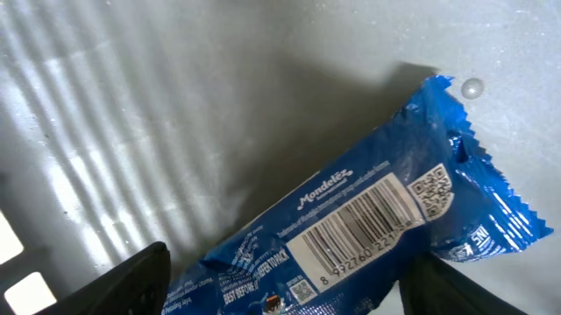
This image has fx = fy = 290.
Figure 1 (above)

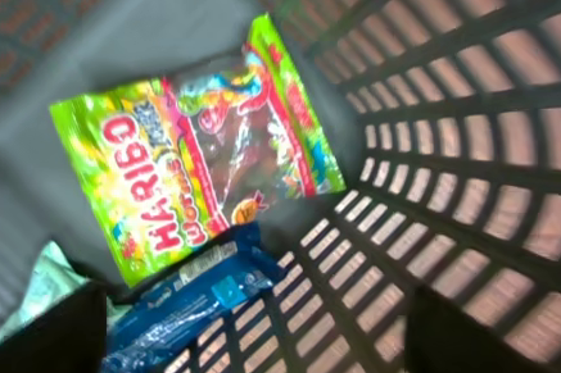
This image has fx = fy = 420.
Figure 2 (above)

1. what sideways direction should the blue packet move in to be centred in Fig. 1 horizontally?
left
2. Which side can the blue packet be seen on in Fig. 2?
left
